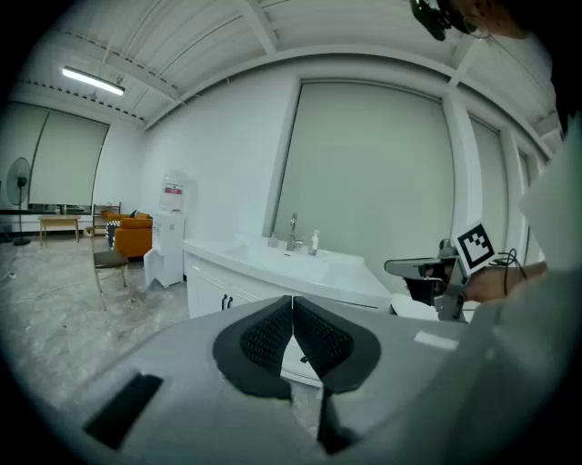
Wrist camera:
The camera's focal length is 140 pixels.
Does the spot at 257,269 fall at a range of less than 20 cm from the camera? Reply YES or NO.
NO

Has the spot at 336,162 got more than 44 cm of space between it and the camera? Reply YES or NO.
YES

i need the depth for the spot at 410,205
about 89.8 cm

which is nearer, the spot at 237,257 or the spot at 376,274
the spot at 237,257

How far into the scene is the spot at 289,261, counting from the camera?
about 87.1 cm

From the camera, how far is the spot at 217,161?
about 122.0 cm

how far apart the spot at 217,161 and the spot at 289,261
about 122.8 cm

